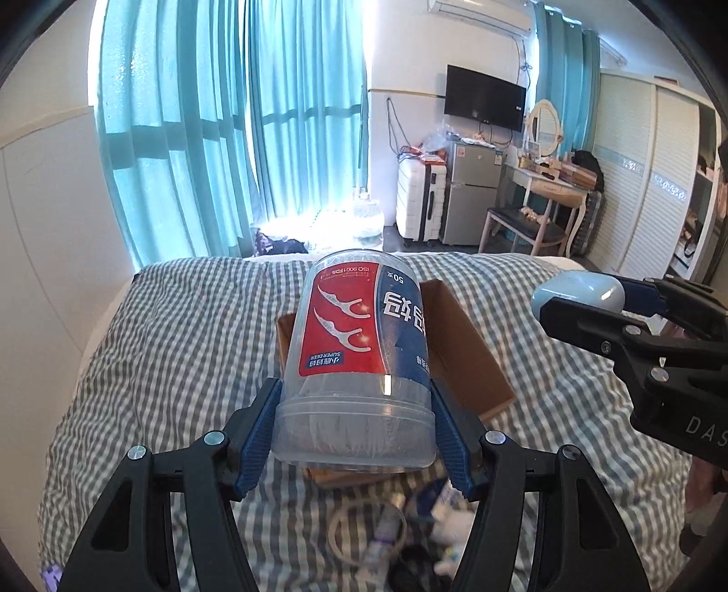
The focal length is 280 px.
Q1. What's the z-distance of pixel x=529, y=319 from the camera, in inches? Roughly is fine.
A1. 15 inches

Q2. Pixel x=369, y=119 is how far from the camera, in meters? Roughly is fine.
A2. 1.73 meters

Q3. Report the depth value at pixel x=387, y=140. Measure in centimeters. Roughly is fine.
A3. 183 centimeters

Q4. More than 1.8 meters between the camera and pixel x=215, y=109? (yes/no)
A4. No

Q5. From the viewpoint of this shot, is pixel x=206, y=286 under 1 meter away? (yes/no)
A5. Yes

